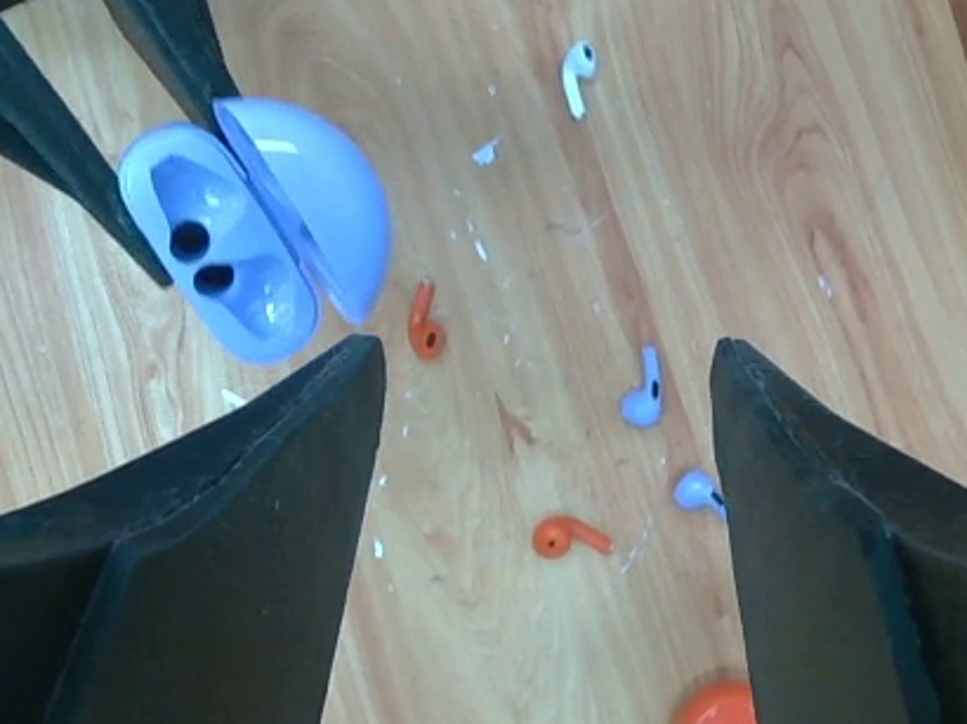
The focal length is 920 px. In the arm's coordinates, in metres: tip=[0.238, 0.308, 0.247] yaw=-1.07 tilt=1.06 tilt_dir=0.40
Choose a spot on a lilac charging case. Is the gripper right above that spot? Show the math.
Lilac charging case: pixel (265, 222)
Where the gripper would land: (471, 394)
Error right in the picture ~ -0.049 m
Error up in the picture ~ 0.026 m
Picture right, in the arm's axes = (cos(yaw), sin(yaw)) = (cos(-1.07), sin(-1.07)) = (0.480, -0.877)
Picture up, in the arm's axes = (-sin(yaw), cos(yaw)) = (0.877, 0.480)
Move = error right * picture right + error up * picture up = -0.049 * (0.480, -0.877) + 0.026 * (0.877, 0.480) = (-0.001, 0.055) m
Goal = tip + move = (0.238, 0.308) + (-0.001, 0.055) = (0.237, 0.363) m
Length of the move = sqrt((-0.001)**2 + 0.055**2) = 0.055 m
Lined up (within 0.02 m)? 0.055 >= 0.02, so no
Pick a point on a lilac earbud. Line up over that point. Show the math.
Lilac earbud: pixel (694, 494)
Where the gripper would land: (471, 394)
Error right in the picture ~ 0.091 m
Error up in the picture ~ -0.041 m
Picture right, in the arm's axes = (cos(yaw), sin(yaw)) = (cos(-1.07), sin(-1.07)) = (0.480, -0.877)
Picture up, in the arm's axes = (-sin(yaw), cos(yaw)) = (0.877, 0.480)
Move = error right * picture right + error up * picture up = 0.091 * (0.480, -0.877) + (-0.041) * (0.877, 0.480) = (0.008, -0.099) m
Goal = tip + move = (0.238, 0.308) + (0.008, -0.099) = (0.246, 0.209) m
Length of the move = sqrt(0.008**2 + (-0.099)**2) = 0.099 m
Lined up before moving (within 0.02 m)? 0.099 >= 0.02, so no
